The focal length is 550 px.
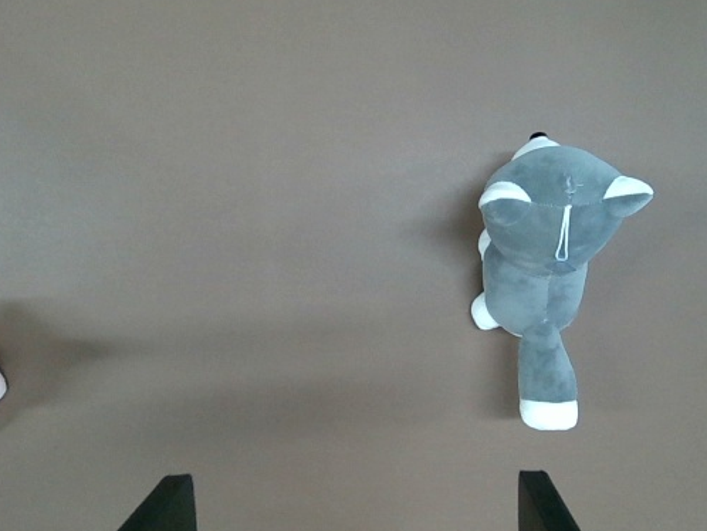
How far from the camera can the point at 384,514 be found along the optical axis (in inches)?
23.97

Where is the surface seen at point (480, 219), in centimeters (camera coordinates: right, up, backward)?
(13.8, 5.0, -59.0)

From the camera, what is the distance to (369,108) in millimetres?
593

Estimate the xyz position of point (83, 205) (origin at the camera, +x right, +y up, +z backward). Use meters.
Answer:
(-0.291, 0.065, -0.615)

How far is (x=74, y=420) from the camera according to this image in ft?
2.049

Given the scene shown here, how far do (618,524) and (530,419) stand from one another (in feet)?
0.746

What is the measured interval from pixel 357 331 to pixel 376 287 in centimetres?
5.3

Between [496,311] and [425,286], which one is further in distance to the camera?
[425,286]

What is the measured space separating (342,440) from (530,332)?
24.3cm

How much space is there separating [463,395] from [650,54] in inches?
16.61

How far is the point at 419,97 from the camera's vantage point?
0.590m

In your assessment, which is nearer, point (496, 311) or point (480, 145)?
point (496, 311)

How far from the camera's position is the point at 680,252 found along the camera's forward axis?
0.577 m

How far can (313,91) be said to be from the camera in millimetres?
596

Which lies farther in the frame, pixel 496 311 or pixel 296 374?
pixel 296 374

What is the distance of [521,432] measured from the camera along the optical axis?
59.5 centimetres

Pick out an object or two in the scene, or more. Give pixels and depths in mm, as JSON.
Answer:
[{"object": "husky", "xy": [557, 281], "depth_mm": 484}]

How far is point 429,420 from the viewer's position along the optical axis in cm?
60.2
